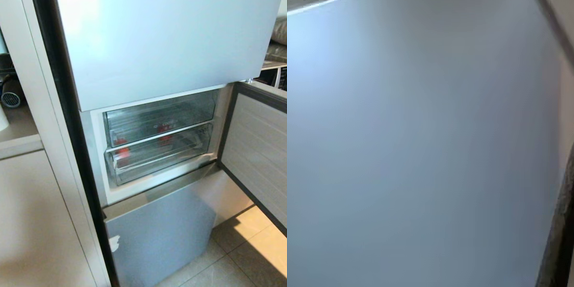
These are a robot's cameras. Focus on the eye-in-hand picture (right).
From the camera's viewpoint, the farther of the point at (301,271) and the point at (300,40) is the point at (301,271).
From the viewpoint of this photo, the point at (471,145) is thirty-six inches away.
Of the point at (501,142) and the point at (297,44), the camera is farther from the point at (501,142).
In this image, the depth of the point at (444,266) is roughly forty-two inches.
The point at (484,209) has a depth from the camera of forty inches.
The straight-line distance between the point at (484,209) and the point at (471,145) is six inches.
